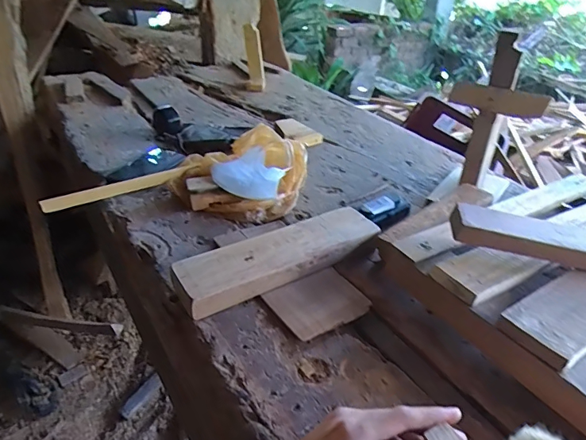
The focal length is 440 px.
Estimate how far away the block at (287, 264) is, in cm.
60.6
